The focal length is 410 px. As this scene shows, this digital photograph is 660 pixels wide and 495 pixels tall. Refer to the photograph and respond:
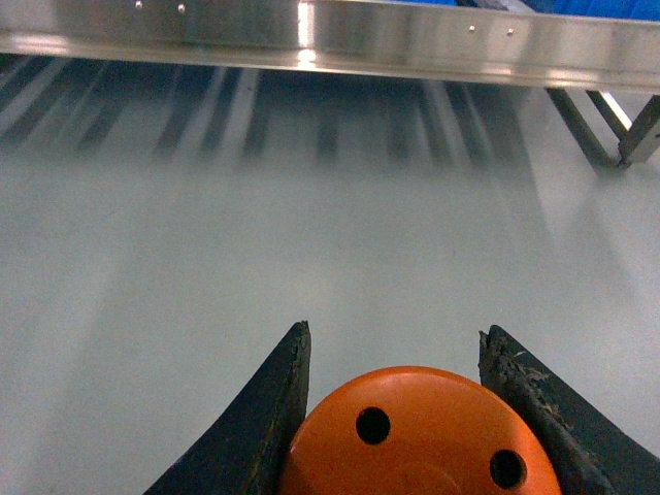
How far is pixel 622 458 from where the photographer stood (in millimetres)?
60

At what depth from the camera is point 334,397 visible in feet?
0.239

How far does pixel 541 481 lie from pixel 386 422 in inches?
1.01

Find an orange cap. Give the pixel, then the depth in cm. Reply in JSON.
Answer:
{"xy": [433, 442], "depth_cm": 6.6}

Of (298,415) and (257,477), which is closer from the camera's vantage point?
(257,477)

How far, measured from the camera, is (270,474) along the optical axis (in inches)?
2.48

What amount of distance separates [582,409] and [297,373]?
50 mm

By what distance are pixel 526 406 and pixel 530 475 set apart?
0.041ft

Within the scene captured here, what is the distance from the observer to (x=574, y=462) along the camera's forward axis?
6.3cm

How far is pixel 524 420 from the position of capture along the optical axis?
0.076 metres

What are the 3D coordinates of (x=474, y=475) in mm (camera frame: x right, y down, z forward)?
(22, 35, 65)

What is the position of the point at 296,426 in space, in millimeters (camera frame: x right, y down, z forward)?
(-7, 31, 76)

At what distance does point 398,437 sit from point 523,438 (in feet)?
0.068

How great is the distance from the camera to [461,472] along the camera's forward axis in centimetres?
6.5

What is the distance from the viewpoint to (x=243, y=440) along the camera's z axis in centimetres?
6.5

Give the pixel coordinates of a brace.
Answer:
[619, 129]

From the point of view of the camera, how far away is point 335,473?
65mm
